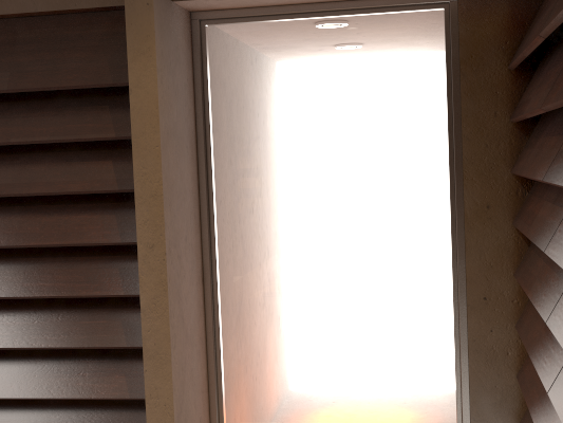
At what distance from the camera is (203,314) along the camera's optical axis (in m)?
3.64

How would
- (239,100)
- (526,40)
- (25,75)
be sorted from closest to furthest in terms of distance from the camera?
(526,40) < (25,75) < (239,100)

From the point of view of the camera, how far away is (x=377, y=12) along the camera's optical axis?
352 centimetres

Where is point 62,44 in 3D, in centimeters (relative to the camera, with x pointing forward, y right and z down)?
(344, -81, -61)

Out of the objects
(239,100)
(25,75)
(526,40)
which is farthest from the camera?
(239,100)

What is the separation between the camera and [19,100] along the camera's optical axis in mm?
3479

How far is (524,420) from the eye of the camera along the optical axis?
3.45 m

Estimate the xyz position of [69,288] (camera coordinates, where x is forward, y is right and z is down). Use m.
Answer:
(3.42, -0.78, 0.28)

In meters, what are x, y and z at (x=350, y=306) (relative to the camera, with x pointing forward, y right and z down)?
(3.61, 0.26, 0.36)

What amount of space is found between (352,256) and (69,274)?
3.50 ft

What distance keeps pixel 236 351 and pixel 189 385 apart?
0.34m

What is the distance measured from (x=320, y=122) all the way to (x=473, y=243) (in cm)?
73

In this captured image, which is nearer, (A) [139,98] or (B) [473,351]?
(A) [139,98]

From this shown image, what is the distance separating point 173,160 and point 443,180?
3.33 ft

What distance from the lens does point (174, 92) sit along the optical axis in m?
3.34

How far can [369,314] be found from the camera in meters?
3.60

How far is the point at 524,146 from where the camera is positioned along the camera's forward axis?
3442 millimetres

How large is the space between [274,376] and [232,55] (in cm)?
126

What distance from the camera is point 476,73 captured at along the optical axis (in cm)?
345

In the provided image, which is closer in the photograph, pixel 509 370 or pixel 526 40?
pixel 526 40

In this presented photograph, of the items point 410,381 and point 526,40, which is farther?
point 410,381

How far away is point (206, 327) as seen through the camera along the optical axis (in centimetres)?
367

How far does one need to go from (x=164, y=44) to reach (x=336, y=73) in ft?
2.30
